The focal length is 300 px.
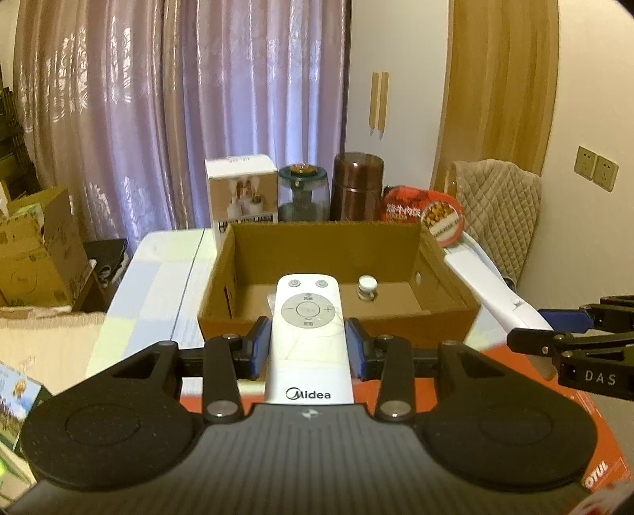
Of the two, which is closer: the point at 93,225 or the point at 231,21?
the point at 231,21

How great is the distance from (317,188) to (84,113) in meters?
1.366

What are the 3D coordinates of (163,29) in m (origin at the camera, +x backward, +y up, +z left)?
(-0.927, 1.007, 0.660)

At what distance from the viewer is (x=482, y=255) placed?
62.2 cm

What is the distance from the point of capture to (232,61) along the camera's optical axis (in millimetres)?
1138

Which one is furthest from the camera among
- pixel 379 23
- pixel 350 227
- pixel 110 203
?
pixel 110 203

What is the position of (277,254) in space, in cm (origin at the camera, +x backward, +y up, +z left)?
(-49.5, -0.4, 5.4)

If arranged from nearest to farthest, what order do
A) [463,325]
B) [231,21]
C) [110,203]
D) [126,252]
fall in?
1. [463,325]
2. [231,21]
3. [110,203]
4. [126,252]

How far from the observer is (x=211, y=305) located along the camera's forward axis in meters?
0.324

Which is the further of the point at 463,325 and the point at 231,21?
the point at 231,21

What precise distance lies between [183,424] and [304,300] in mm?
106

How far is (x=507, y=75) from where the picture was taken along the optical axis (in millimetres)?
580

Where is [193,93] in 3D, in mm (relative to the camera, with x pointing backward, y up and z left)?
(-1160, 735, 539)

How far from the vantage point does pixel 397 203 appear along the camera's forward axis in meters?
0.650

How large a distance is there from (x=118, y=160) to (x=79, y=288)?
703 millimetres

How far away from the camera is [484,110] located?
0.632 m

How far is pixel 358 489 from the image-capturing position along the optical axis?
0.038m

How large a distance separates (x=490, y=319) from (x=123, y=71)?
5.446 ft

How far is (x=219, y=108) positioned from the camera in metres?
1.257

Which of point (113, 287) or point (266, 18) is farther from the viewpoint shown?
point (113, 287)

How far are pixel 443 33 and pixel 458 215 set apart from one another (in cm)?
47.2

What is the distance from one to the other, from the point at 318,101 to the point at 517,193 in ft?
3.322

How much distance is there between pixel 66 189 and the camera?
2.674 ft
